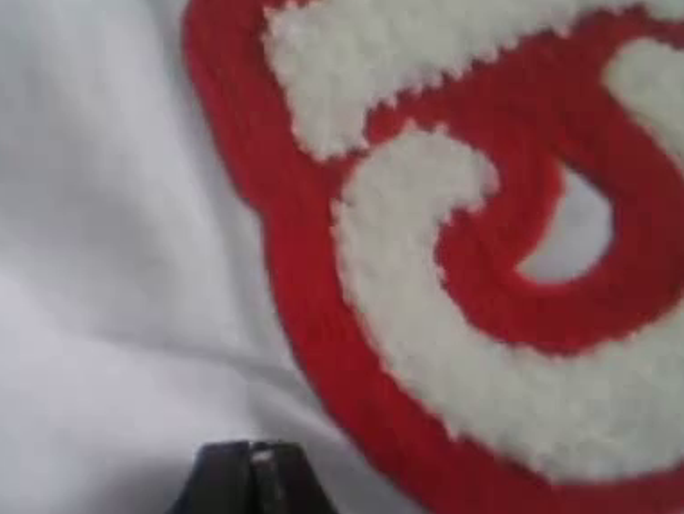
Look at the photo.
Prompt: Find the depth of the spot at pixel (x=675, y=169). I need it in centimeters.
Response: 15.0cm

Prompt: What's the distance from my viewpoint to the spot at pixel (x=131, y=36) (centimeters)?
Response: 14.4cm

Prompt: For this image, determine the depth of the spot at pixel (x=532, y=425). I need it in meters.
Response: 0.142m

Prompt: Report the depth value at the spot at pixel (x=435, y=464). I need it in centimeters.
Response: 14.1cm

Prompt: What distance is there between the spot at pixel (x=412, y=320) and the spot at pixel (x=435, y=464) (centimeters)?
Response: 2.3cm

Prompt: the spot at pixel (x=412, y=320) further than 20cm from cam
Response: No

